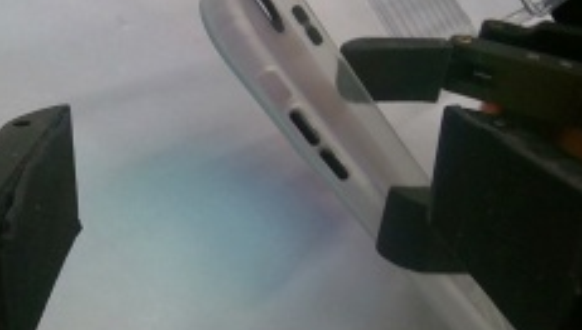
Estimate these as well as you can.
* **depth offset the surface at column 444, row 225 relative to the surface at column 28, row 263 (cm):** 3.3
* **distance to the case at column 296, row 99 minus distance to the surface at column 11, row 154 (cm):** 5.6
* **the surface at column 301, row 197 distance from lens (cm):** 24.9
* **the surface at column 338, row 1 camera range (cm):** 31.4
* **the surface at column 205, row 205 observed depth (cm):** 21.5
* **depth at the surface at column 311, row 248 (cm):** 24.4
